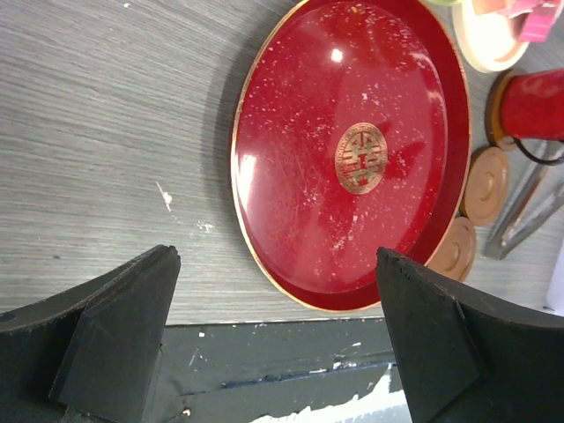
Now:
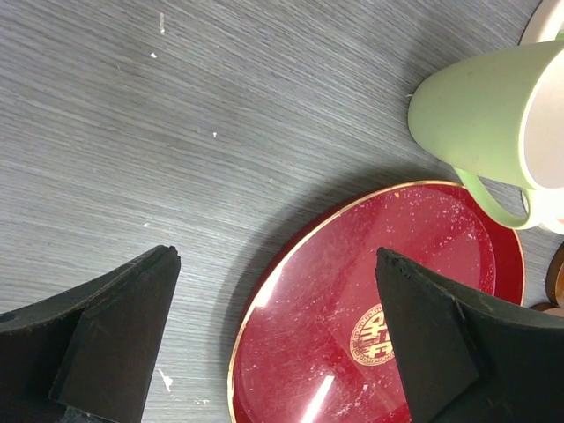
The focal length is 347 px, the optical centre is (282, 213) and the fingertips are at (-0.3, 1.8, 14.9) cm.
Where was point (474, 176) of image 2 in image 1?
out of view
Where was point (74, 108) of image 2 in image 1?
out of view
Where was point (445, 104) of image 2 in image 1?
out of view
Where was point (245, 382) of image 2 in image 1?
[245, 205]
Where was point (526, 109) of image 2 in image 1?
out of view
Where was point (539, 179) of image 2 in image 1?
out of view
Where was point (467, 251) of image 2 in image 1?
[419, 80]
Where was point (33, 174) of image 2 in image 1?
out of view
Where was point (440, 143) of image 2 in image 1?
out of view
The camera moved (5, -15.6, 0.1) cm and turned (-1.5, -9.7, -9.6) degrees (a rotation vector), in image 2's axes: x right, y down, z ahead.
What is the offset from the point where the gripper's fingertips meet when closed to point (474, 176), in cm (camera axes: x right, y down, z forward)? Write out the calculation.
Same point in image 1: out of view, so can't triangulate
Depth ~ 26.6 cm
Right of the camera ~ 14.9 cm
Down from the camera ~ -2.8 cm
Offset = (right, down, depth) - fingertips = (14.9, -2.8, 26.6) - (-0.3, 1.8, 14.9) = (15.2, -4.6, 11.7) cm
Would the fingertips close on that exact spot? no
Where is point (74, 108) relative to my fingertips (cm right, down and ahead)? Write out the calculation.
Same point in image 1: out of view, so can't triangulate
Depth ~ 19.0 cm
Right of the camera ~ -11.6 cm
Down from the camera ~ -5.8 cm
Offset = (right, down, depth) - fingertips = (-11.6, -5.8, 19.0) - (-0.3, 1.8, 14.9) = (-11.3, -7.6, 4.1) cm
Would the fingertips close on that exact spot? no
